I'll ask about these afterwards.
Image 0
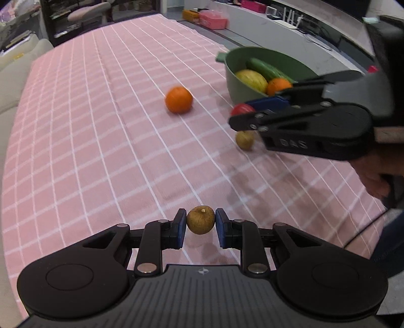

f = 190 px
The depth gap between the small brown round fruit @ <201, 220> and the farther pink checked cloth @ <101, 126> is 14.3 cm.
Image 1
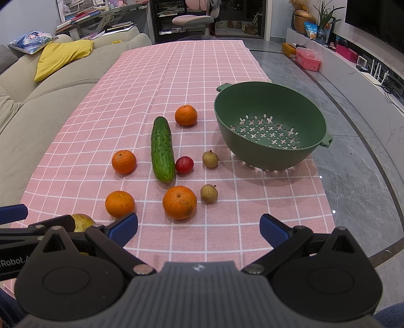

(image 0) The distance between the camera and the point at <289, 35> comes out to 116.9 cm.
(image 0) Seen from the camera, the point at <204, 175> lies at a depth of 24.7 cm.
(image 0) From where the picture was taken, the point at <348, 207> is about 23.8 cm away.
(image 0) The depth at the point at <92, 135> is 26.8 cm.
